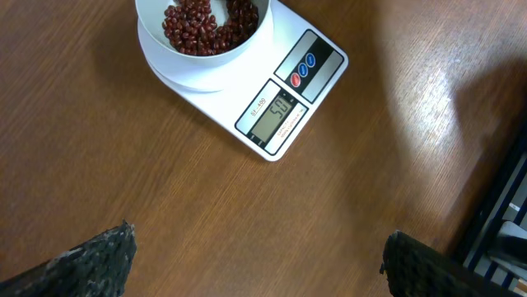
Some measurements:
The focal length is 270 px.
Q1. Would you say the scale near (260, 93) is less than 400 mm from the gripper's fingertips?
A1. yes

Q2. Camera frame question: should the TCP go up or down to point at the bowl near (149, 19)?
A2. up

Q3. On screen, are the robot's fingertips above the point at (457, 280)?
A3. yes

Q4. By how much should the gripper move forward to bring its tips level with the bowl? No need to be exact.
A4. ~202 mm

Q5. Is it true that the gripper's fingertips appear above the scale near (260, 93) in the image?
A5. no

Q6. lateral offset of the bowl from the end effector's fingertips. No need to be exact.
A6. left 106 mm

